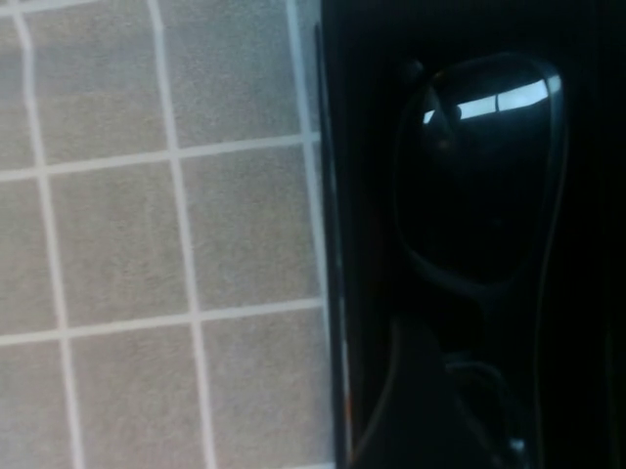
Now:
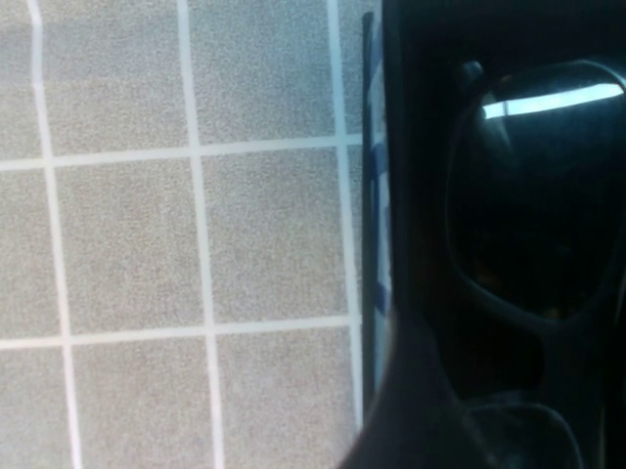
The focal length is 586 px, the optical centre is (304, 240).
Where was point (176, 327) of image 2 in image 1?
[164, 316]
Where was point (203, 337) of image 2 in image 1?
[189, 324]
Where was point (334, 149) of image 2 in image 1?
[300, 146]
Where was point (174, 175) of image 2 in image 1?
[156, 177]
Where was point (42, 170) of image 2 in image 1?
[36, 179]
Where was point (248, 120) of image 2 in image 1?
[221, 124]
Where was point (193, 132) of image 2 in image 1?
[172, 137]
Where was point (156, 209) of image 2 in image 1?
[141, 209]
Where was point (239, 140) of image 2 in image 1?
[213, 142]
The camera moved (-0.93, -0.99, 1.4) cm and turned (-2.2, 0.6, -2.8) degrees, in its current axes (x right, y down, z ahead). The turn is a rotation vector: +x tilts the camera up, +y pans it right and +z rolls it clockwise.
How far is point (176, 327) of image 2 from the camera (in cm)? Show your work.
In image 1: (164, 316)
Lens distortion: small
Corrected for the turn = (164, 316) rotated by (2.2, -0.6, 2.8) degrees = (155, 286)
Disparity in y = 286 - 327 = -41 px
Pixels from centre = 286 - 240 = 46 px
Depth = (focal length × move down - pixels from centre × move ahead) / disparity = (586 × (-0.99) - 46 × 1.4) / (-41) = (-580.14 - 64.4) / (-41) = -644.54 / (-41) = 15.7 cm
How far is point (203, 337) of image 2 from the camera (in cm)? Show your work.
In image 1: (189, 324)
Lens distortion: small
Corrected for the turn = (189, 324) rotated by (2.2, -0.6, 2.8) degrees = (180, 295)
Disparity in y = 295 - 337 = -42 px
Pixels from centre = 295 - 240 = 55 px
Depth = (focal length × move down - pixels from centre × move ahead) / disparity = (586 × (-0.99) - 55 × 1.4) / (-42) = (-580.14 - 77) / (-42) = -657.14 / (-42) = 15.6 cm
